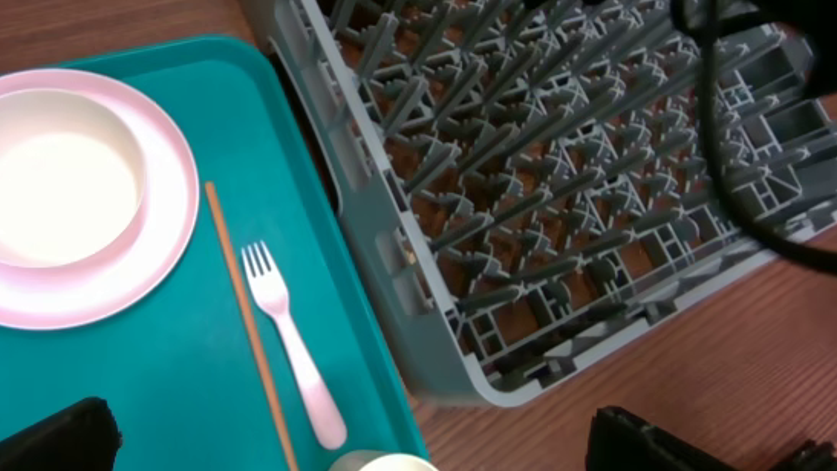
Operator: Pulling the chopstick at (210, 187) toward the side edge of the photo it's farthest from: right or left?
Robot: right
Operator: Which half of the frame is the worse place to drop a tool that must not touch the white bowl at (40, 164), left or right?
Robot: left
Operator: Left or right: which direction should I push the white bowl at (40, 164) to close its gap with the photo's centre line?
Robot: right
